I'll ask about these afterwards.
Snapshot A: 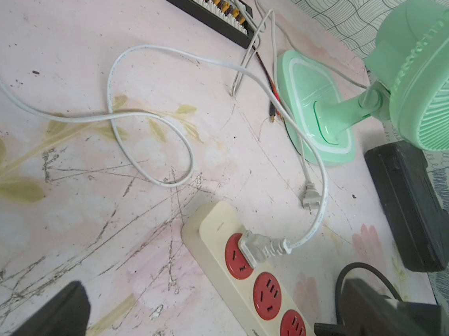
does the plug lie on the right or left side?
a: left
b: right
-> b
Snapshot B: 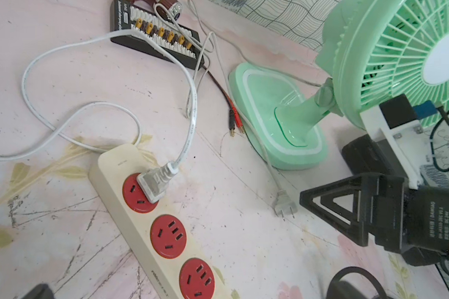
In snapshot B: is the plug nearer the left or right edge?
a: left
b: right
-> a
